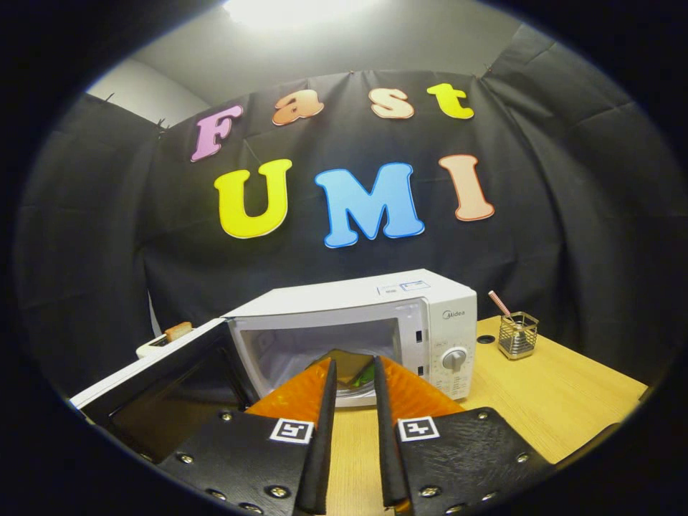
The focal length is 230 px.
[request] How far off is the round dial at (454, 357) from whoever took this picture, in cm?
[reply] 28.1 cm or so.
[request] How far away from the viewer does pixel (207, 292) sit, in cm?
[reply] 77.6 cm from the camera.
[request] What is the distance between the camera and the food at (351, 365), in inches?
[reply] Around 15.2 in.
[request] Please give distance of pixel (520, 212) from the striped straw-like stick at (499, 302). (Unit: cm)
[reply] It's about 46.2 cm.
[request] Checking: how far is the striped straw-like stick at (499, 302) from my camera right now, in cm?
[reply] That's 47.4 cm.
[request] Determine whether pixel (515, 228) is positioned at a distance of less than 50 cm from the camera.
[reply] No
